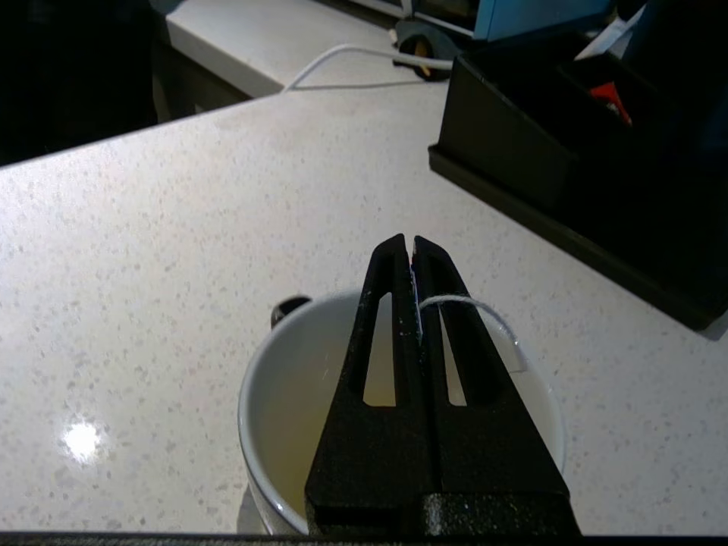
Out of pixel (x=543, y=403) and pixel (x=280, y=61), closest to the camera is pixel (x=543, y=403).
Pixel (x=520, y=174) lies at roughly 35.5 cm from the camera.
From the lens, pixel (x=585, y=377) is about 27.0 cm away.
